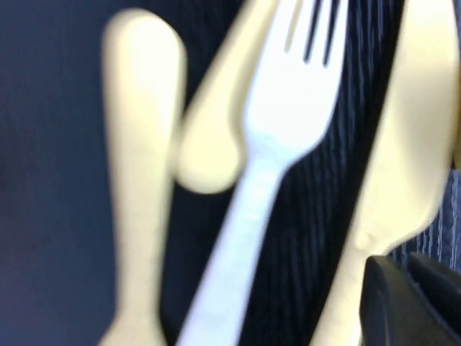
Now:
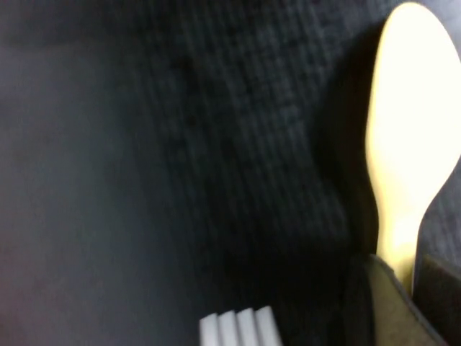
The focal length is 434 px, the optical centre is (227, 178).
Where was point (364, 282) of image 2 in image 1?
on the gripper
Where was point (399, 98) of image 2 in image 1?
out of view
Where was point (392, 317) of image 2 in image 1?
on the gripper
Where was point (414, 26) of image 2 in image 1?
out of view
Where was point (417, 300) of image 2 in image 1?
on the gripper
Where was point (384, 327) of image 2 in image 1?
on the gripper
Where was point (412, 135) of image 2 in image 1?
out of view
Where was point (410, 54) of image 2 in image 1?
out of view
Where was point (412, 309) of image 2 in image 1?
on the gripper
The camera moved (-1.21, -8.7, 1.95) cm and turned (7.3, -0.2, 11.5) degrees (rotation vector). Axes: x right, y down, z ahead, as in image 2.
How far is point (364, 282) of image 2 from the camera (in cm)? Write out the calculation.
Match in image 1: it moves with the camera, so can't triangulate
Estimated depth ≈ 9.5 cm
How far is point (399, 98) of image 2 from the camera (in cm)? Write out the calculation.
Match in image 1: out of view, so can't triangulate
Estimated depth ≈ 11.9 cm
